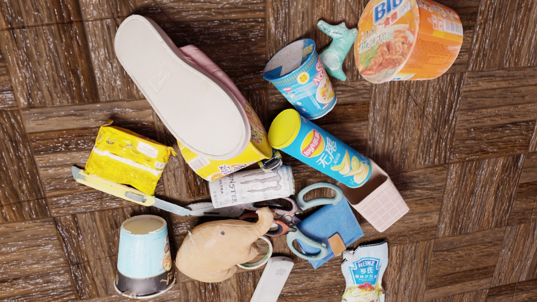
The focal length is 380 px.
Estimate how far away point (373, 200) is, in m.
0.730
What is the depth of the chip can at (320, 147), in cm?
69.2
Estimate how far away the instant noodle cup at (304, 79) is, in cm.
64.8
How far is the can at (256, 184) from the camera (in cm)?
68.6
